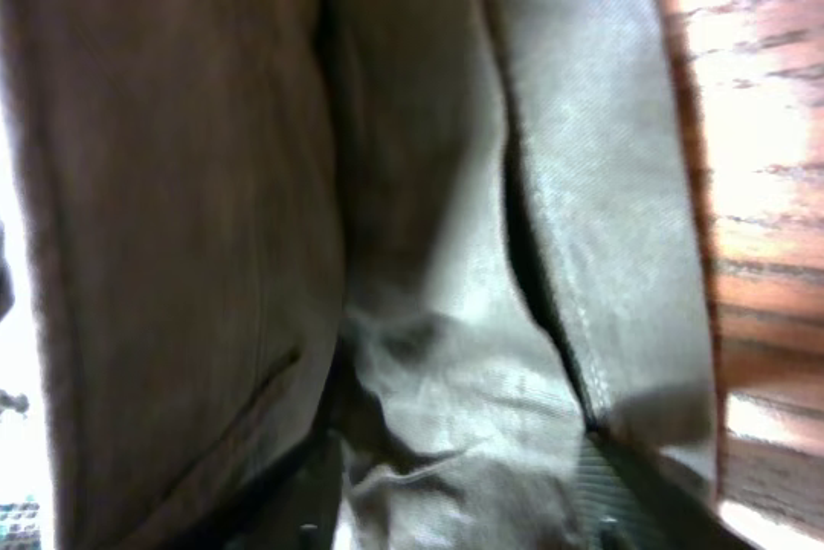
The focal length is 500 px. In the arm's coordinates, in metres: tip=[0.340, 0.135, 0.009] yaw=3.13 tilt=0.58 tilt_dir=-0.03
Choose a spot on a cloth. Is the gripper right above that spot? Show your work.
Cloth: at (357, 184)
Spot straight below the gripper: (499, 409)
Offset right in the picture ≈ -0.037 m
Offset up in the picture ≈ 0.045 m
Picture right, in the arm's axes = (cos(yaw), sin(yaw)) = (cos(3.13), sin(3.13)) = (-1.000, 0.012)
Picture up, in the arm's axes = (-sin(yaw), cos(yaw)) = (-0.012, -1.000)
Move = offset right × picture right + offset up × picture up = -0.037 × (-1.000, 0.012) + 0.045 × (-0.012, -1.000) = (0.036, -0.045) m
New position = tip + move = (0.340, 0.135) + (0.036, -0.045) = (0.376, 0.090) m
Distance to move = √(0.036² + (-0.045)²) = 0.058 m
Lined up (within 0.02 m)? 0.058 ≥ 0.02, so no
